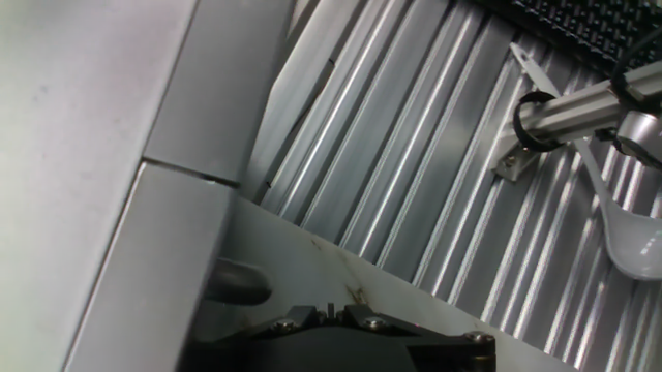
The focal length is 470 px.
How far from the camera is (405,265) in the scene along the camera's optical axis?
0.428 m

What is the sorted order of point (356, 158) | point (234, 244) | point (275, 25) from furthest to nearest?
point (356, 158), point (234, 244), point (275, 25)

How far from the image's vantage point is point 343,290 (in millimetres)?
403

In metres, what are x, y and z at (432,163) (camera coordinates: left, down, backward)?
(-0.095, -0.017, -0.451)

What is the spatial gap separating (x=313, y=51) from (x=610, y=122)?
0.825 feet

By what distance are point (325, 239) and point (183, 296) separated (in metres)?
0.294

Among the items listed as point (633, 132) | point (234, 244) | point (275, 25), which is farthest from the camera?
point (234, 244)

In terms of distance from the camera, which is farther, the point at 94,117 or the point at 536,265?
the point at 536,265

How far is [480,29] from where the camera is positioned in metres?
0.487

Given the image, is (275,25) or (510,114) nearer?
(275,25)

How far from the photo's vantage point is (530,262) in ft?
1.541

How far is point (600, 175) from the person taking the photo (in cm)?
48.5

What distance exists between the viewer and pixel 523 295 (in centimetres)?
46.3

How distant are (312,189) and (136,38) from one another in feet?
0.973

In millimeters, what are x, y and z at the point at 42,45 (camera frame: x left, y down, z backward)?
(69, -32, -111)

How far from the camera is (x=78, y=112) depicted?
0.112m

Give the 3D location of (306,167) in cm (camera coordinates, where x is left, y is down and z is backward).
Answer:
(2.4, -1.2, -41.0)

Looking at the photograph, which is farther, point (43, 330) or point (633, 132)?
point (633, 132)

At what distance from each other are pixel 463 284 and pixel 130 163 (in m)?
0.386

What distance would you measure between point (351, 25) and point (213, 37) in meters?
0.340

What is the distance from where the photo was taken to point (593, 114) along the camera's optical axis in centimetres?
37.6

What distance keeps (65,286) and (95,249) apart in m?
0.010

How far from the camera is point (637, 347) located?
0.497m
